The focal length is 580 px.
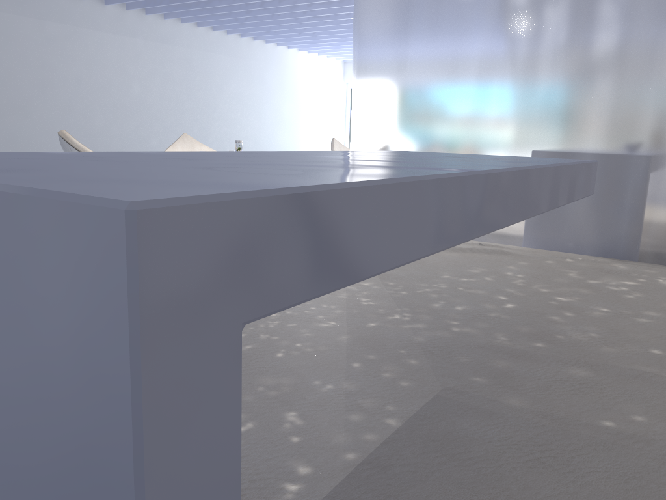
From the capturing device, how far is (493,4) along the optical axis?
2201mm

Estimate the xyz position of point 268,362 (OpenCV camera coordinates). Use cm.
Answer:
(-11, 19, 95)

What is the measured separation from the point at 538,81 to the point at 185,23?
8.33 m

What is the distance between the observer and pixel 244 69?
10.6m

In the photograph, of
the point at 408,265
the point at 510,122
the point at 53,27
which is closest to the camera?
the point at 408,265

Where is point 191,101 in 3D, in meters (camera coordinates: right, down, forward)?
(-2.35, -2.47, 9.59)

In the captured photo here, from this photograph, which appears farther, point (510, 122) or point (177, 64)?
point (177, 64)

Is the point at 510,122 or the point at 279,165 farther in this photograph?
the point at 510,122

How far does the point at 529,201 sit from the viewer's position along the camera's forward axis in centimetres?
71

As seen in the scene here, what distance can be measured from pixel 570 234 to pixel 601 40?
70cm

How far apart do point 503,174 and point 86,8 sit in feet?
28.3

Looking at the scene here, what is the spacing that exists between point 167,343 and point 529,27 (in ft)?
7.34

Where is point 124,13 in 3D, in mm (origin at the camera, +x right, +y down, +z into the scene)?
(-3007, -3401, 8319)

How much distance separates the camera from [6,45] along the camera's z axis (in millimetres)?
7024

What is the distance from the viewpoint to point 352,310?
1232 millimetres

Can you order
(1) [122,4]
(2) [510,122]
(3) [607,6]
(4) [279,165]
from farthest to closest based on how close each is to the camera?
(1) [122,4]
(2) [510,122]
(3) [607,6]
(4) [279,165]

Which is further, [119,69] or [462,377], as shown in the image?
[119,69]

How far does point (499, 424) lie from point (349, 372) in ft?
0.83

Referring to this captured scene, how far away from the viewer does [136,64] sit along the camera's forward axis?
8.60m

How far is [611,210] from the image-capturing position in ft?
6.88

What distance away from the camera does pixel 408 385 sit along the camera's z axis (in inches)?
35.2

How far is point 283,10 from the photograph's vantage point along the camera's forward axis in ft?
26.6

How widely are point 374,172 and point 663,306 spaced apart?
1235mm
